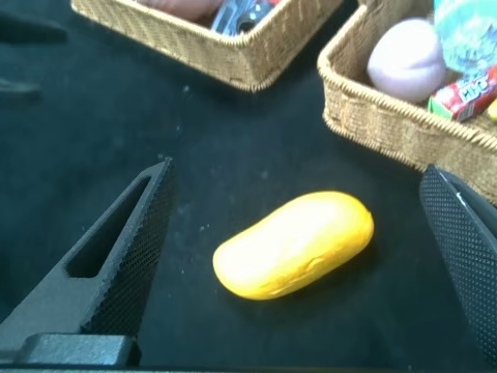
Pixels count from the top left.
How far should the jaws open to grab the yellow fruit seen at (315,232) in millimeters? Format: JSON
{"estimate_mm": 57}
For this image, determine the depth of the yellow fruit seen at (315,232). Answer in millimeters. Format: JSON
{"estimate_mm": 230}
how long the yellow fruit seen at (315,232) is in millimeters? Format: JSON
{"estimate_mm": 113}
